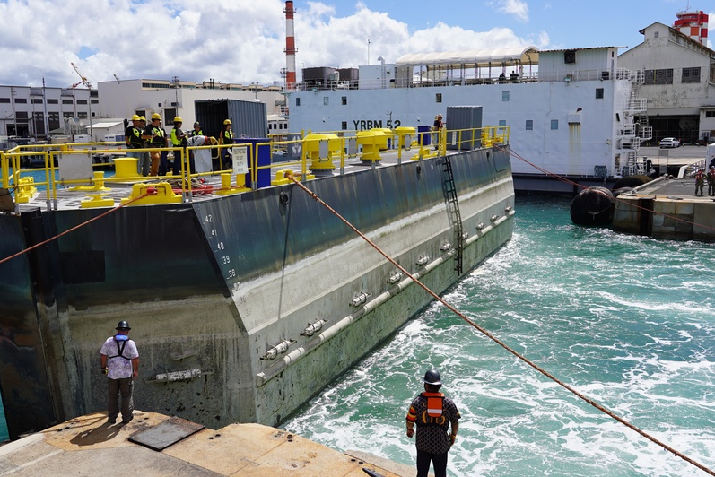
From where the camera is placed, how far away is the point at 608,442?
11.7 metres

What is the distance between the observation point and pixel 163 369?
1030 centimetres

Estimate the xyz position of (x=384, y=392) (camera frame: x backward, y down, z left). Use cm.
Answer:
(-1341, 327, -56)

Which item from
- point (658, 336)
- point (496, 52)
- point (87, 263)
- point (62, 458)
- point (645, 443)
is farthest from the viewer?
point (496, 52)

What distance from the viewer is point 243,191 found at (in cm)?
1177

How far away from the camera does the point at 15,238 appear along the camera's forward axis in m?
9.73

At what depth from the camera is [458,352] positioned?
15.7 meters

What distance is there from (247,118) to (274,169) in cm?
185

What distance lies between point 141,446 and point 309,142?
8.67 meters

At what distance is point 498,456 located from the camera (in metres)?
11.1

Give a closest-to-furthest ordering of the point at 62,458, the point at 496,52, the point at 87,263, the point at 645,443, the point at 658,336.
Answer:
the point at 62,458 < the point at 87,263 < the point at 645,443 < the point at 658,336 < the point at 496,52

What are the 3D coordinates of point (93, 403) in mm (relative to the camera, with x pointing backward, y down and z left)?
(-10262, 2747, 4405)

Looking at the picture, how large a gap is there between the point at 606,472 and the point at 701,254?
65.1 feet

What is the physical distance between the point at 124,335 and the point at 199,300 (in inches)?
67.0

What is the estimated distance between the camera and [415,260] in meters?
18.7

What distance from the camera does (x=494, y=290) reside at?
21550 millimetres

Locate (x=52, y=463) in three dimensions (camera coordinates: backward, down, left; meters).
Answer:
(-7.86, 2.87, 3.90)

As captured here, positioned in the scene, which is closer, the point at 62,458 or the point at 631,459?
the point at 62,458

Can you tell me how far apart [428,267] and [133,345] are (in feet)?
39.2

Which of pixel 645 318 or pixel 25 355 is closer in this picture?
pixel 25 355

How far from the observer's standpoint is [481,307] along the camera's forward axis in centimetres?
1972

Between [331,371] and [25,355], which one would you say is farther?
[331,371]

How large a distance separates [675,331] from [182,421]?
547 inches
